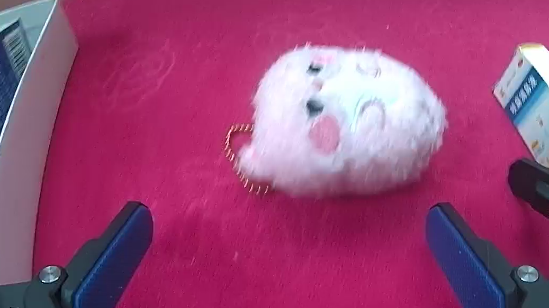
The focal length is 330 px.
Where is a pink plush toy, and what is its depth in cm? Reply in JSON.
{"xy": [344, 121], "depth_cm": 10.3}
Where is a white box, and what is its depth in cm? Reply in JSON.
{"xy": [541, 100], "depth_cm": 12.8}
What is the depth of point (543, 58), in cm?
13.2
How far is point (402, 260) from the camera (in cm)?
11.0
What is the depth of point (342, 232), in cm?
11.8
